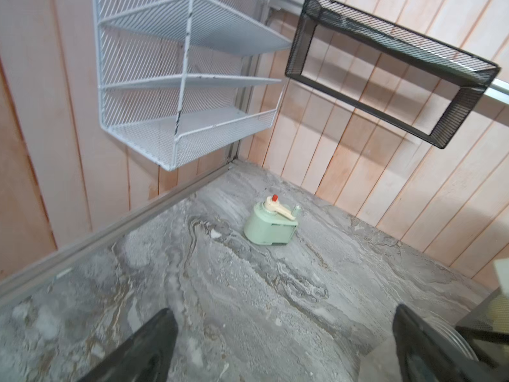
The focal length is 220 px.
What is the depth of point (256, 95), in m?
0.582
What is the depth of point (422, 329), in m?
0.074
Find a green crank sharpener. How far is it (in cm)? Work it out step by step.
Position in the image: (270, 225)
Edge pixels: (262, 244), (281, 204)
Size in the image = √((281 - 262)² + (244 - 204)²) = 44 px
Actual size ≈ 7.8 cm
Depth = focal length × actual size / size in the image = 220 × 7.8 / 44 = 39.0 cm
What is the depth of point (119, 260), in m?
0.302
